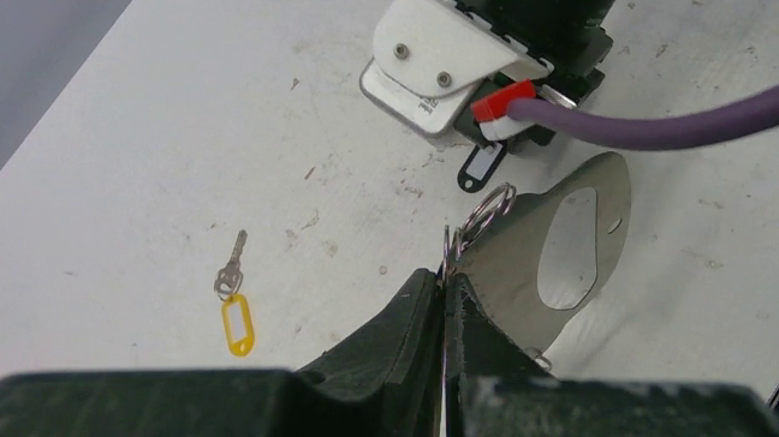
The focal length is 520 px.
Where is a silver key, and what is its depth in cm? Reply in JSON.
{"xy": [229, 276], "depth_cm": 41.2}
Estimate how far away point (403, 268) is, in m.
0.366
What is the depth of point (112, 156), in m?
0.501
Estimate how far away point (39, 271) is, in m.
0.484
